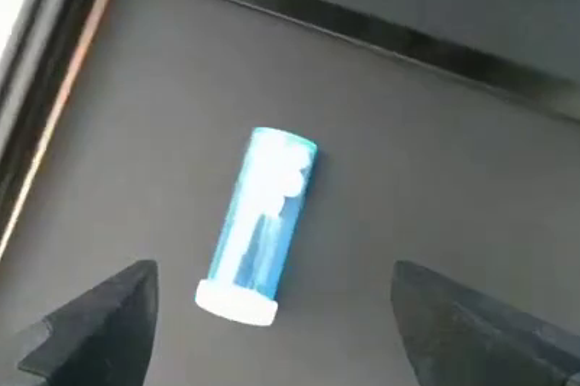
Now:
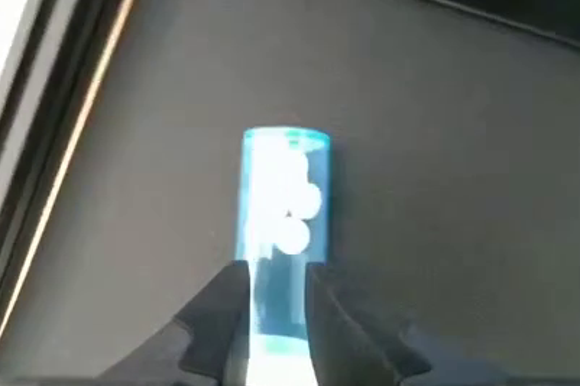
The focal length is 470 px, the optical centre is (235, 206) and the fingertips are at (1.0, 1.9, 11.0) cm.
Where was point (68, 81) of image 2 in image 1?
[43, 92]
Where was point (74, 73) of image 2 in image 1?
[47, 85]
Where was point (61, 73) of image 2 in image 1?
[38, 84]
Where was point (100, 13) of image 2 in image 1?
[68, 38]
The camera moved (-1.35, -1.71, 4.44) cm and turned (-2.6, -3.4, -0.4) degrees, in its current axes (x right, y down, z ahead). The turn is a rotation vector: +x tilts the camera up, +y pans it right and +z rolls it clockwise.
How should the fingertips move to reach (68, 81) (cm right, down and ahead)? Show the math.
Same point in image 1: (43, 92)
Lens distortion: small, but the shift is too small to rely on once the turn is undone
Estimated depth ≈ 15.0 cm
Right of the camera = (x - centre x) * depth / focal length = (68 - 235) * 15.0 / 470 = -5.3 cm
Down from the camera = (y - centre y) * depth / focal length = (81 - 206) * 15.0 / 470 = -4.0 cm
From the fingertips = (right, down, depth) - fingertips = (-5.3, -4.0, 15.0) - (1.0, 1.9, 11.0) = (-6.3, -5.9, 4.0) cm
Between the fingers? no
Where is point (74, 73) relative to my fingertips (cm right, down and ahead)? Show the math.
Same point in image 1: (47, 85)
Lens distortion: small, but the shift is too small to rely on once the turn is undone
Estimated depth ≈ 15.1 cm
Right of the camera = (x - centre x) * depth / focal length = (74 - 235) * 15.1 / 470 = -5.2 cm
Down from the camera = (y - centre y) * depth / focal length = (73 - 206) * 15.1 / 470 = -4.3 cm
From the fingertips = (right, down, depth) - fingertips = (-5.2, -4.3, 15.1) - (1.0, 1.9, 11.0) = (-6.2, -6.2, 4.1) cm
Between the fingers? no
